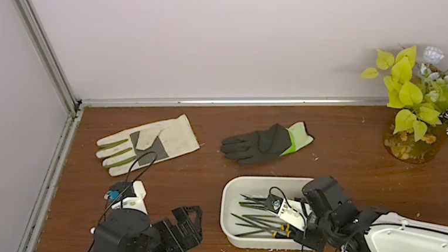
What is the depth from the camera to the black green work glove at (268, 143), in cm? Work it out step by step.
Edges: (225, 154), (311, 132)
Physical span ≈ 24.1 cm
Span in pixels = √((311 - 225)² + (154 - 132)²) = 89 px
Focal length ≈ 430 px
Distance = focal length · physical span / span in pixels = 430 · 24.1 / 89 = 116.4 cm
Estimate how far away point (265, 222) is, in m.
0.986
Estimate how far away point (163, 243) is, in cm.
66.2
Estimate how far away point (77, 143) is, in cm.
116.9
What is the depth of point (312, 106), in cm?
124.8
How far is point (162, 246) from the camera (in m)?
0.658
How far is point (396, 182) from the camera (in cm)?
106.9
